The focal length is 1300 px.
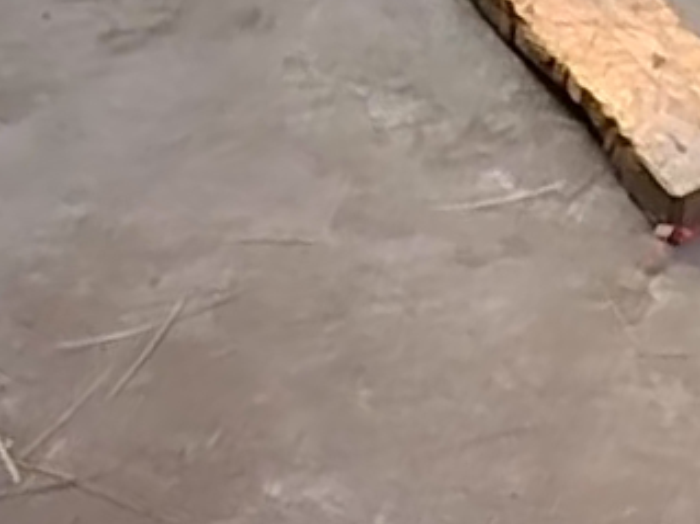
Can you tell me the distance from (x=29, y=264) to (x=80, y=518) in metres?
0.198

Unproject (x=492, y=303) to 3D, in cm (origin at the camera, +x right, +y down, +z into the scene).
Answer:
(9.3, 2.7, 84.1)

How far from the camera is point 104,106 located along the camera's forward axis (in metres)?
0.972

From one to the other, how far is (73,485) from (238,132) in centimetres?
29.2

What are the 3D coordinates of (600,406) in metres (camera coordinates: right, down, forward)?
(0.152, 0.088, 0.784)

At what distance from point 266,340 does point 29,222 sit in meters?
0.196

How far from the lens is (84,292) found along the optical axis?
865mm

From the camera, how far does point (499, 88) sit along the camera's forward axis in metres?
0.940

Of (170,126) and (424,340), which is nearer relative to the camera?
(424,340)

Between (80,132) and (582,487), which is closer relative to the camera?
(582,487)

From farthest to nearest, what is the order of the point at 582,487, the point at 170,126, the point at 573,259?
the point at 170,126, the point at 573,259, the point at 582,487

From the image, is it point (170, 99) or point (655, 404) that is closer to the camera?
point (655, 404)

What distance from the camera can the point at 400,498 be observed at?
0.757m

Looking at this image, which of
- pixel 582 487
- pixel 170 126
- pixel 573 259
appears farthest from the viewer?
pixel 170 126

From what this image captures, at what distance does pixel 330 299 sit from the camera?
0.847 metres

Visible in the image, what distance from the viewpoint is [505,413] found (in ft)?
2.587

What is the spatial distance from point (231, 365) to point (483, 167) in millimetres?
228

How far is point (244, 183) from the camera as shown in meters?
0.919

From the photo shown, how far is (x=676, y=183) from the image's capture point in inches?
31.72

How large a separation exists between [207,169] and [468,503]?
1.045 feet

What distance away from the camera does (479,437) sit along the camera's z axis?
0.780 m

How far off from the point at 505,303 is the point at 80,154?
0.328 m

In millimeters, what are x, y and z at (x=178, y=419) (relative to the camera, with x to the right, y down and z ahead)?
(-104, 96, 802)
